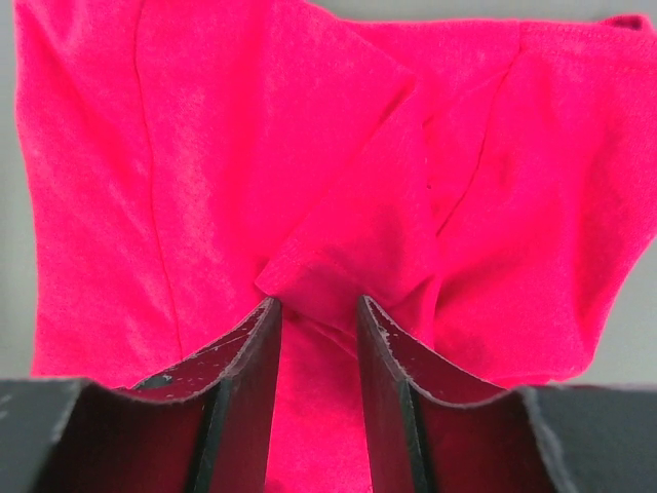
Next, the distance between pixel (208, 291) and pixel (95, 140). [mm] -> approximately 63mm
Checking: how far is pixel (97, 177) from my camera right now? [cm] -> approximately 13.4cm
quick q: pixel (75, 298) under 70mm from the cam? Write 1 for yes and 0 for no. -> 0
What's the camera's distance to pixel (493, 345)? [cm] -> approximately 13.6cm
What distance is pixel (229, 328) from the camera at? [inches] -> approximately 5.8in
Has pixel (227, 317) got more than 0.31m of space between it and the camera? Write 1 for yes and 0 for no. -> 0
